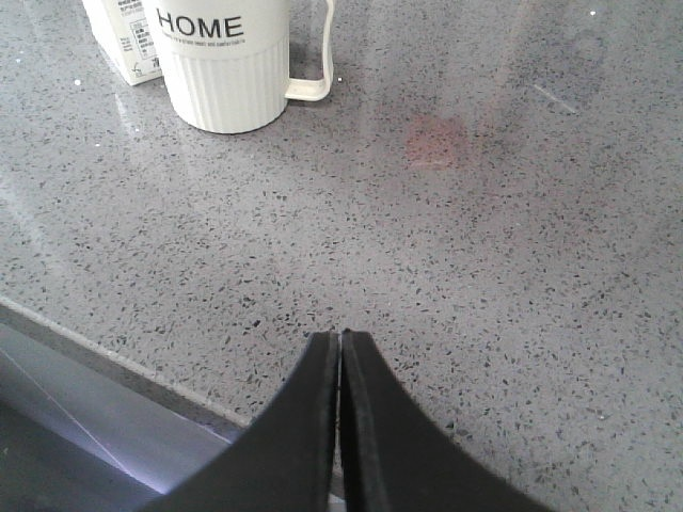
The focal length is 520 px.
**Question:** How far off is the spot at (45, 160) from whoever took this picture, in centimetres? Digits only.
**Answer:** 29.9

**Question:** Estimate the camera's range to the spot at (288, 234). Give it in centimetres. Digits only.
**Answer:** 27.4

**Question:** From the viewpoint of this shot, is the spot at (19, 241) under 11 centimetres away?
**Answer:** Nope

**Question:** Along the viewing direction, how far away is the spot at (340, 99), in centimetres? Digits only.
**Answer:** 34.7

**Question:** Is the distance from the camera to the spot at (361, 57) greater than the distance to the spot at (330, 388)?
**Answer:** Yep

